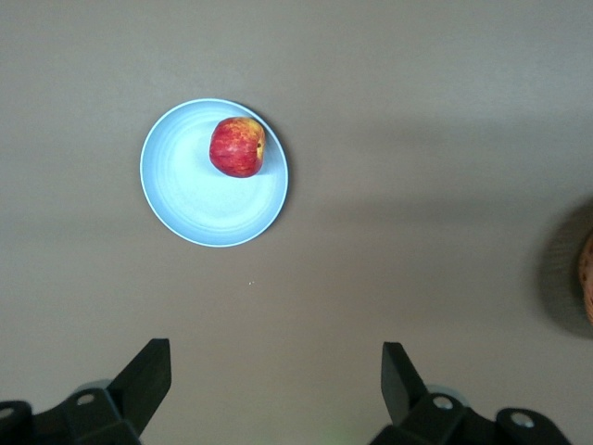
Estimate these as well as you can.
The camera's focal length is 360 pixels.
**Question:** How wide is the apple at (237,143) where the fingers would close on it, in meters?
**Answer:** 0.064 meters

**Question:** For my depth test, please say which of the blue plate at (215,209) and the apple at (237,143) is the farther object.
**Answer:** The blue plate

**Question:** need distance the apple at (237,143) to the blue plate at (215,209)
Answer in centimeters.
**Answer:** 12.9 centimeters

